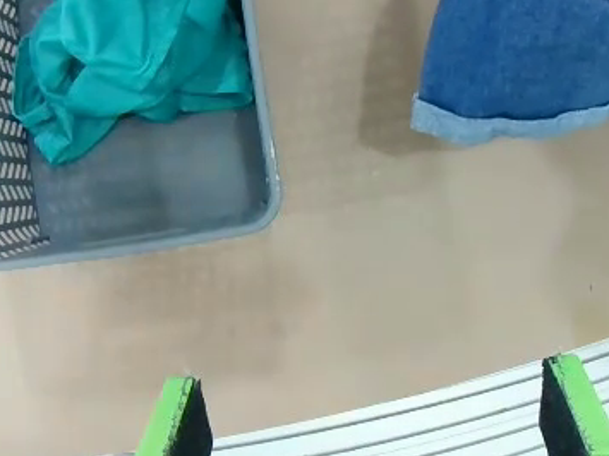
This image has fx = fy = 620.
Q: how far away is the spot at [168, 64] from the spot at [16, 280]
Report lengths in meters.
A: 0.241 m
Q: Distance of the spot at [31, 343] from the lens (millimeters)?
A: 505 mm
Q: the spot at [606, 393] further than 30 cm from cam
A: Yes
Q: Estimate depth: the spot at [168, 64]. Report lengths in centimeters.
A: 41.5 cm
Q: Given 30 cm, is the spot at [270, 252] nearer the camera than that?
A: No
